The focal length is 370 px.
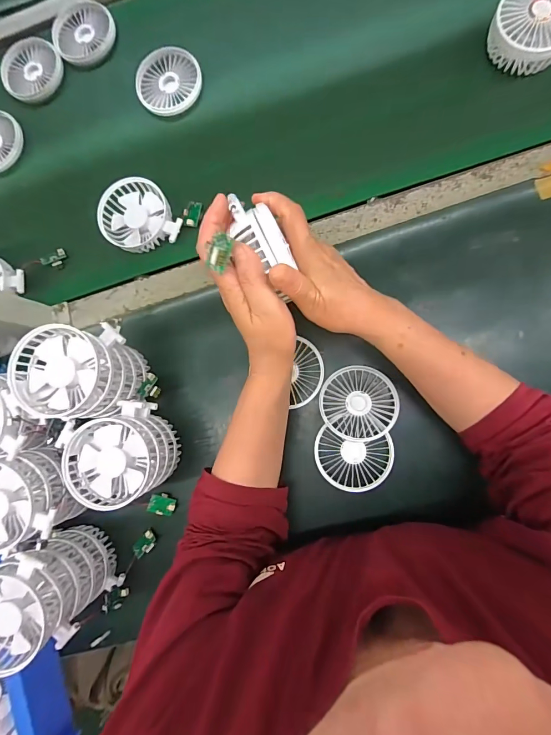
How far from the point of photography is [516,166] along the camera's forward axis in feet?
1.367

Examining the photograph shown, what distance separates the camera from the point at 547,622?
195 mm

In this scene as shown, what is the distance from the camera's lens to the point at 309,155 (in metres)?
0.525

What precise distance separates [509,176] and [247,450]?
427 millimetres

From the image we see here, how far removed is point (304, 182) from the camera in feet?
1.790

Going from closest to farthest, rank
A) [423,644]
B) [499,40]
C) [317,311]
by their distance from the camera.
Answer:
[423,644]
[317,311]
[499,40]

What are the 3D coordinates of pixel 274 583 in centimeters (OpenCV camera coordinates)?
(0.0, 17.8, 30.0)

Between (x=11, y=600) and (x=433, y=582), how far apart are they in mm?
393

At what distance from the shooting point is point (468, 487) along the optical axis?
402mm

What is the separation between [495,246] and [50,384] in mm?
513

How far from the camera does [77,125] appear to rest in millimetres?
530

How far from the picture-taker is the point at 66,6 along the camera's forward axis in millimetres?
530

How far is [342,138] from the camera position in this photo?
51.2cm

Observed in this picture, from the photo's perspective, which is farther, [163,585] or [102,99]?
[102,99]

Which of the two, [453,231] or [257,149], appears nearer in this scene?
[453,231]

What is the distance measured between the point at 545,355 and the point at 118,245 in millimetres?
545

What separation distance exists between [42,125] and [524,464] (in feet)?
2.396

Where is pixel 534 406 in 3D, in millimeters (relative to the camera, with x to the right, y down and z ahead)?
(235, 35, 324)

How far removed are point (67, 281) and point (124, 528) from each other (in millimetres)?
340

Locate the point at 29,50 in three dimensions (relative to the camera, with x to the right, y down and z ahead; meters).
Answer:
(-0.347, -0.447, 0.536)

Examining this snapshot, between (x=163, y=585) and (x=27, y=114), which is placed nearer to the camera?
(x=163, y=585)

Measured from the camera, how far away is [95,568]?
43.4 cm

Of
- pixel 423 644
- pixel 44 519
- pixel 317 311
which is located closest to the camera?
pixel 423 644
